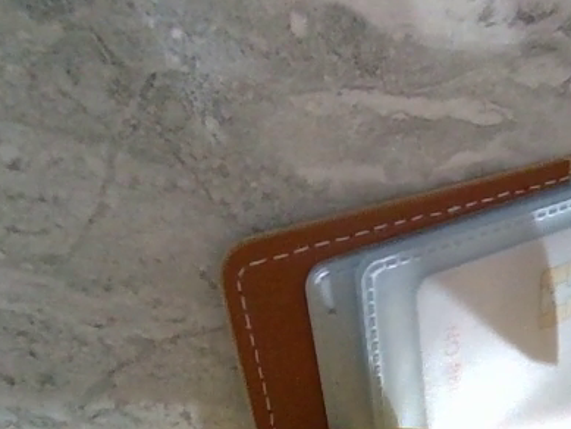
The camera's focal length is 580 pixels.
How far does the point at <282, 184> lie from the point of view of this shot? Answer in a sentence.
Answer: The camera is separated from the point at <282, 184> by 0.081 m.
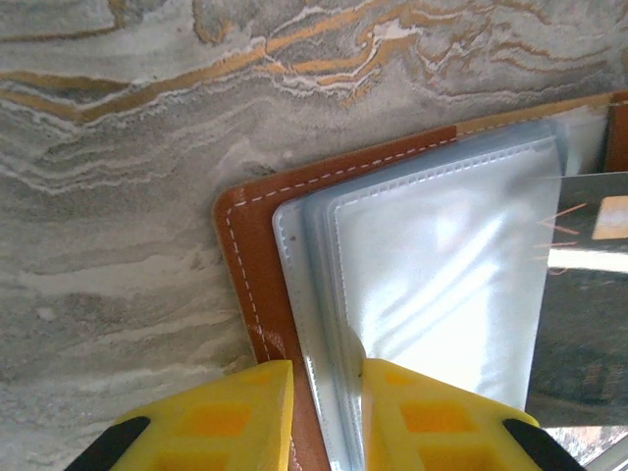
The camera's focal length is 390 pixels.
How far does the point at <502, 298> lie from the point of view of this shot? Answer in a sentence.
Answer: The camera is separated from the point at <502, 298> by 0.104 m.
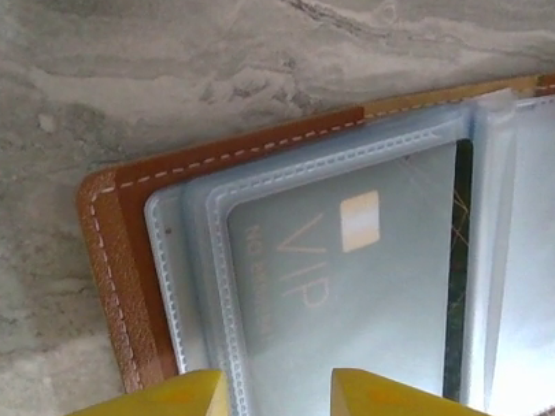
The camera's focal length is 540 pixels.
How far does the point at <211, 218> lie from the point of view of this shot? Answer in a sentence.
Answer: The camera is separated from the point at <211, 218> by 0.096 m.
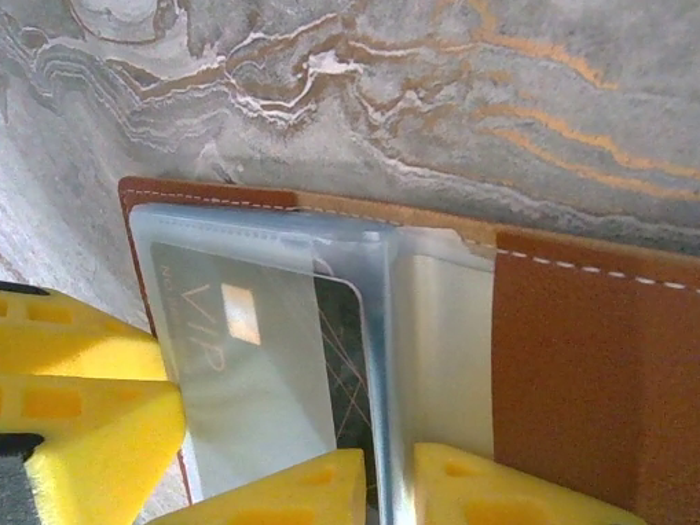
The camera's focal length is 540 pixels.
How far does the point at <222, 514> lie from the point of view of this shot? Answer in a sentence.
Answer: The camera is separated from the point at <222, 514> by 0.069 m.
